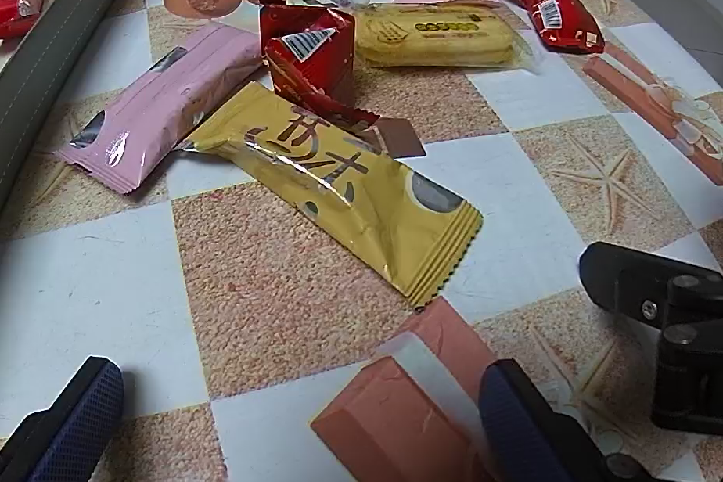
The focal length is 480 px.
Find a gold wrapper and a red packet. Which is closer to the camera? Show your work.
Gold wrapper: at (396, 218), depth ≈ 13.1 cm
Red packet: at (566, 24), depth ≈ 19.2 cm
Depths: 13.1 < 19.2
Closer to the camera: gold wrapper
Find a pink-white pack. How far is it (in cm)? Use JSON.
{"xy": [122, 144], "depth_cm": 14.5}
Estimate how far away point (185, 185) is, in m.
0.147
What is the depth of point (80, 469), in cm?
8.2
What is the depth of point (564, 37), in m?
0.195
